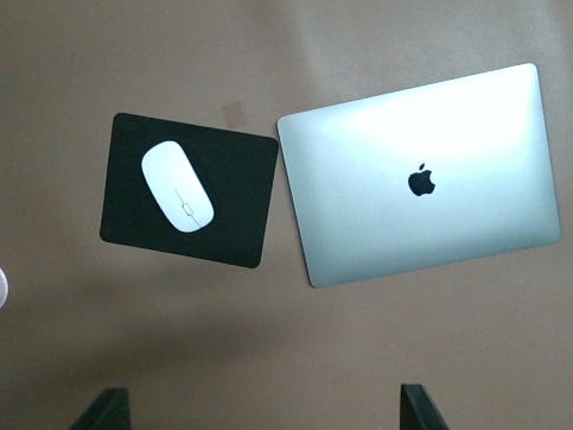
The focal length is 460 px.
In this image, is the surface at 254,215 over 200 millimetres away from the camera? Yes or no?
Yes
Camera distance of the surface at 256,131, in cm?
55.4 centimetres
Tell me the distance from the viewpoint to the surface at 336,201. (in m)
0.550 metres
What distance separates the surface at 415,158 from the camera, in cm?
53.6 centimetres
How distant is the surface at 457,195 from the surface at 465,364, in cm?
21.2 centimetres
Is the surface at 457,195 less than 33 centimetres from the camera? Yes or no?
No
